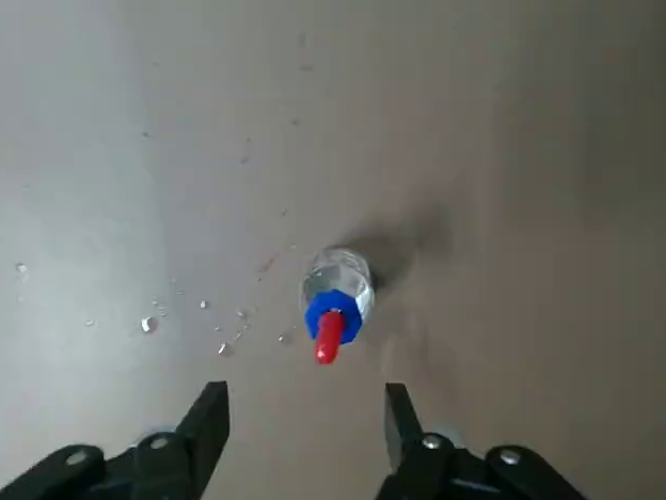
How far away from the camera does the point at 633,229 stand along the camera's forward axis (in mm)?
350

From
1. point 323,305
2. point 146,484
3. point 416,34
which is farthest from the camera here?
point 416,34

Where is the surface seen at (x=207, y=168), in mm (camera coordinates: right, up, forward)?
(-105, 68, 346)

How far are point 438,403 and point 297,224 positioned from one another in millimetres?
213

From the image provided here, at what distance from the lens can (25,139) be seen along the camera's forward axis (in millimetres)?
344

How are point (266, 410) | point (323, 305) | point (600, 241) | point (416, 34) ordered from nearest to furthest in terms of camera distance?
point (323, 305), point (416, 34), point (600, 241), point (266, 410)

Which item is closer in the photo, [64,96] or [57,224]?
[64,96]

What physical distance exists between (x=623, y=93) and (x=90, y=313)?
1.609 feet

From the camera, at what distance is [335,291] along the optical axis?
263 millimetres

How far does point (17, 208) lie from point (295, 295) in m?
0.253

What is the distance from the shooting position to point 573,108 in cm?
33.0

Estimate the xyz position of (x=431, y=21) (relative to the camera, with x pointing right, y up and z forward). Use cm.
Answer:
(7.6, 17.6, 31.9)

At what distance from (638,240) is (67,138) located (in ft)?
1.611

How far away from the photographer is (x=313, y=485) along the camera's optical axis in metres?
0.408

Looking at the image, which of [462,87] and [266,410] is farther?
[266,410]

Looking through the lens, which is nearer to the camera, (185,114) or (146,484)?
(146,484)

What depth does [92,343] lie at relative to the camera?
38.0 cm

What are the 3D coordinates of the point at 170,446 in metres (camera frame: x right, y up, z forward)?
(-0.042, -0.051, 0.105)

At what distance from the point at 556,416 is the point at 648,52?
12.55 inches

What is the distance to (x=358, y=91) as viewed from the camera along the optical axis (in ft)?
1.086

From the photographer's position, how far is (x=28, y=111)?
13.34 inches

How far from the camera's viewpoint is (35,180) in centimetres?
35.0

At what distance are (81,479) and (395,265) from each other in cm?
29.1
